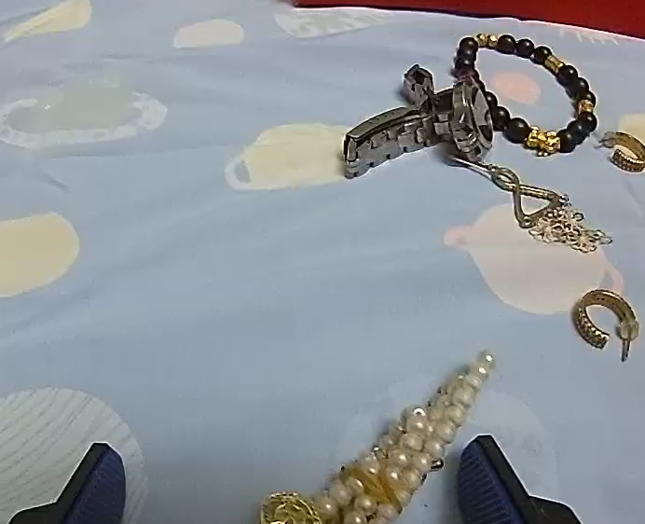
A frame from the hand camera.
Operator: Of the two, the blue cloth at (x=103, y=257) and point (x=552, y=95), which is closest to the camera?
Robot: The closer one is the blue cloth at (x=103, y=257).
Operator: Of the two, point (x=59, y=18) and point (x=405, y=363), which is closest to the camera?
Robot: The closer one is point (x=405, y=363).
Operator: Of the two, point (x=500, y=366) and point (x=580, y=249), which is closest to the camera?
Robot: The closer one is point (x=500, y=366).
Operator: Of the two, point (x=260, y=421) and point (x=56, y=50), which is closest to the camera?
Robot: The closer one is point (x=260, y=421).
Operator: So how far is point (x=580, y=249) from the blue cloth at (x=103, y=257)?
Robot: The distance is about 13.6 cm.
